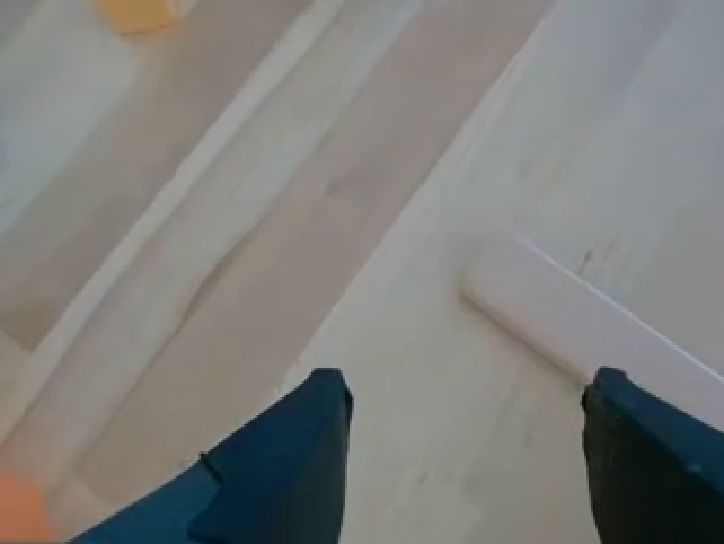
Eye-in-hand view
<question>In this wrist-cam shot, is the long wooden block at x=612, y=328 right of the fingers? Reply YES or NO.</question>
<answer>YES</answer>
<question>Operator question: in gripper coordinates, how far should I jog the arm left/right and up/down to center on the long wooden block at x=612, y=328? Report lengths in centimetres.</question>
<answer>7.4 cm to the right; 5.5 cm down</answer>
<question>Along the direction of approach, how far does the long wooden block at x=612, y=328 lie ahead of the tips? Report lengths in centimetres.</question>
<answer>around 16.2 cm</answer>
